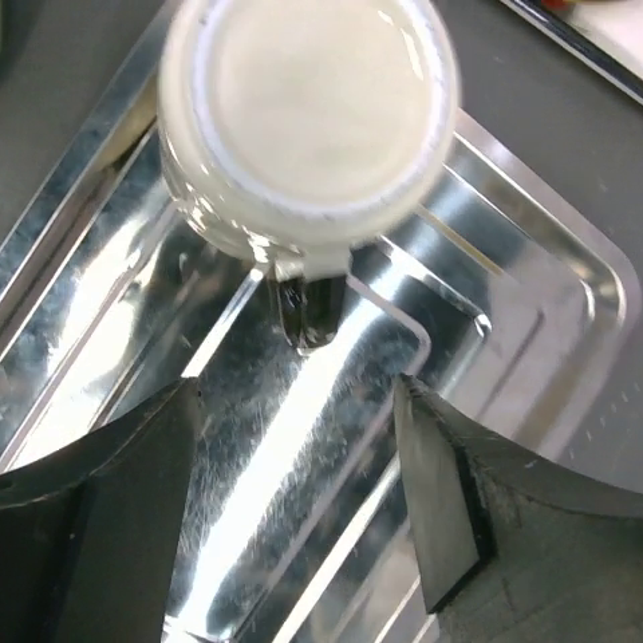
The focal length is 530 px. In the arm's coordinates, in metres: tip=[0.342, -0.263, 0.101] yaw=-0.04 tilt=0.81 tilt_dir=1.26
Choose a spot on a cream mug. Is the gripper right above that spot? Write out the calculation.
Cream mug: at (308, 121)
Where the gripper would land: (246, 348)
Error right in the image ≈ 0.003 m
Error up in the image ≈ 0.072 m
Image right, in the arm's axes = (cos(yaw), sin(yaw)) = (cos(-0.04), sin(-0.04)) = (0.999, -0.040)
Image up, in the arm's axes = (-sin(yaw), cos(yaw)) = (0.040, 0.999)
Move = error right × image right + error up × image up = 0.003 × (0.999, -0.040) + 0.072 × (0.040, 0.999) = (0.006, 0.072) m
New position = tip + move = (0.342, -0.263) + (0.006, 0.072) = (0.348, -0.191) m
Distance to move = √(0.006² + 0.072²) = 0.072 m
Lined up (within 0.02 m)? 0.072 ≥ 0.02, so no
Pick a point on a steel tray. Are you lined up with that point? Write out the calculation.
Steel tray: at (500, 348)
Where the gripper would land: (246, 348)
Error right in the image ≈ 0.124 m
Error up in the image ≈ -0.006 m
Image right, in the arm's axes = (cos(yaw), sin(yaw)) = (cos(-0.04), sin(-0.04)) = (0.999, -0.040)
Image up, in the arm's axes = (-sin(yaw), cos(yaw)) = (0.040, 0.999)
Move = error right × image right + error up × image up = 0.124 × (0.999, -0.040) + (-0.006) × (0.040, 0.999) = (0.124, -0.011) m
New position = tip + move = (0.342, -0.263) + (0.124, -0.011) = (0.466, -0.274) m
Distance to move = √(0.124² + (-0.011)²) = 0.124 m
Lined up (within 0.02 m)? 0.124 ≥ 0.02, so no
